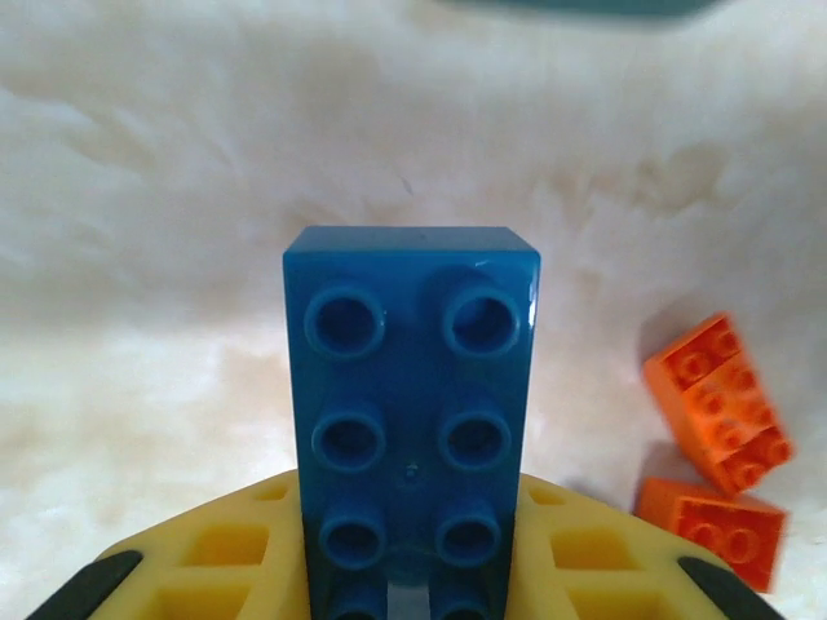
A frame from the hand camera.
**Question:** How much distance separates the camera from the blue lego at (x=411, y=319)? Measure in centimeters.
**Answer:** ~6.6 cm.

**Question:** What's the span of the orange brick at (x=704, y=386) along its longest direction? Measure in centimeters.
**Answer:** ~6.2 cm.

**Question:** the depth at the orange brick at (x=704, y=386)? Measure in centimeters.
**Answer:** ~18.3 cm.

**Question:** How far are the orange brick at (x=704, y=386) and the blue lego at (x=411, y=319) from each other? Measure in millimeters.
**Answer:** ~161 mm.

